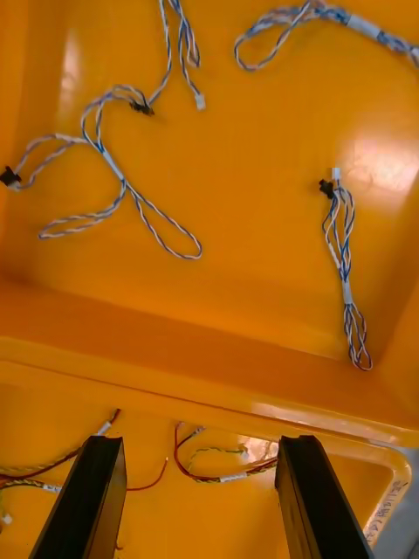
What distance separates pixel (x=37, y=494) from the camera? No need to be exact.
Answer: Roughly 31 centimetres.
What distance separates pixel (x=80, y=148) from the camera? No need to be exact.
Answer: Roughly 22 centimetres.
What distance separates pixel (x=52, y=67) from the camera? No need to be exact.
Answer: Roughly 21 centimetres.
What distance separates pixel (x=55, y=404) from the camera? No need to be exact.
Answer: Roughly 28 centimetres.
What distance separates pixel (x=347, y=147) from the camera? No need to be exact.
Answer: Roughly 23 centimetres.
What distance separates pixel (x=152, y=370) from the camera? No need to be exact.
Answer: Roughly 20 centimetres.
